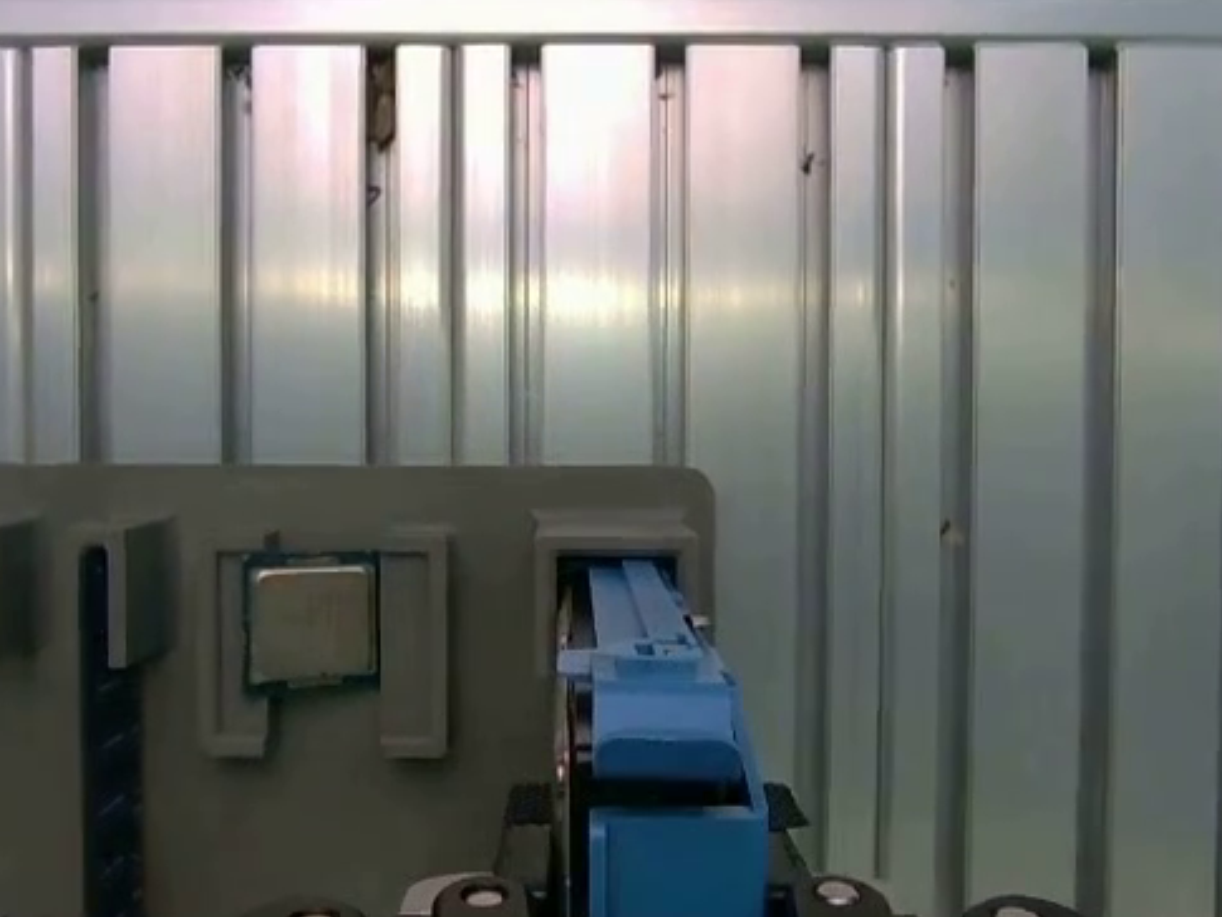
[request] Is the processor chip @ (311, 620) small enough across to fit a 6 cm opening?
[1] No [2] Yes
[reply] 2
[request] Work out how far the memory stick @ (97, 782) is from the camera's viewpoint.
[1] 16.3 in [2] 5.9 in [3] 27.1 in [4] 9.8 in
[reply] 4
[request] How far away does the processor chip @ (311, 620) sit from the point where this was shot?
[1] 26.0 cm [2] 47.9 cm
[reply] 1
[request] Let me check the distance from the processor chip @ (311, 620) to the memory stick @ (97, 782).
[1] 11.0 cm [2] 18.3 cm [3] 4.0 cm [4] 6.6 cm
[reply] 4
